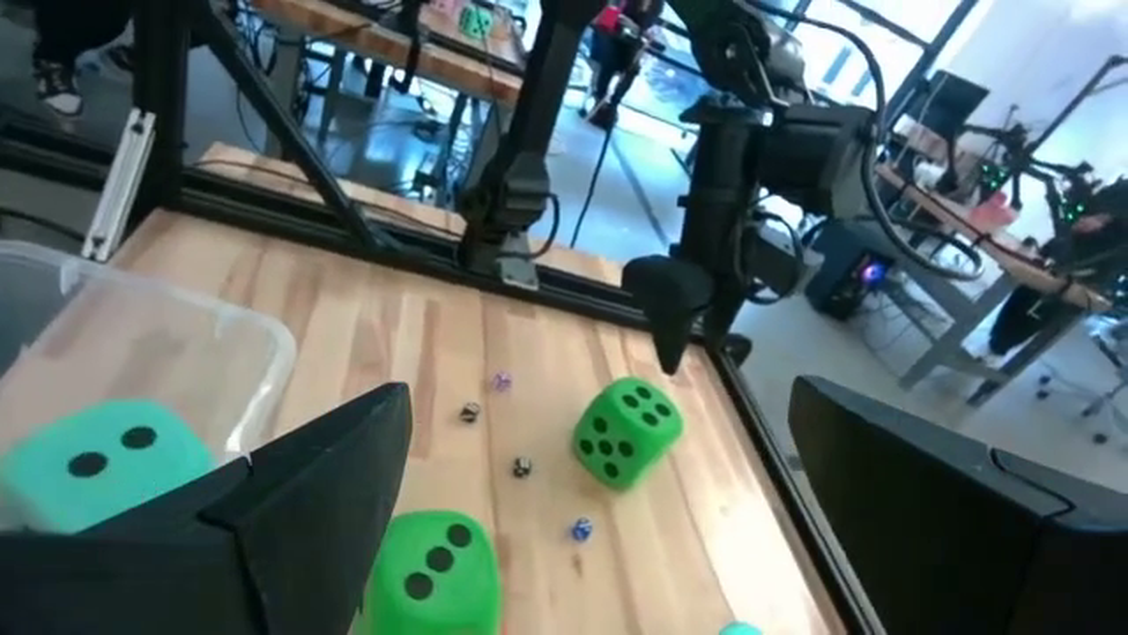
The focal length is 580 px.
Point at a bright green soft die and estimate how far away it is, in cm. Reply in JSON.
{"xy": [628, 429], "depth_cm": 53.5}
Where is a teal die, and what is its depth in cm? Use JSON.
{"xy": [118, 452], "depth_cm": 32.1}
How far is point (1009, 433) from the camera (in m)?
3.190
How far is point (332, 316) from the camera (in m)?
0.600
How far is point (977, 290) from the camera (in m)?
3.114
